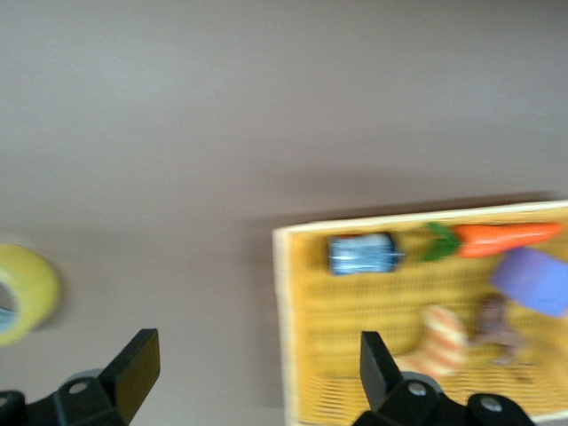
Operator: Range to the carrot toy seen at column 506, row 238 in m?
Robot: 0.408 m
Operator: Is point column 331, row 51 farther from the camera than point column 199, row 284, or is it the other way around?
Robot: point column 199, row 284
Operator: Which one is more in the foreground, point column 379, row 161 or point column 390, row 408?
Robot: point column 390, row 408
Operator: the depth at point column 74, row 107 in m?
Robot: 0.387 m
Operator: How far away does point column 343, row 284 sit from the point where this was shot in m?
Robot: 0.447 m
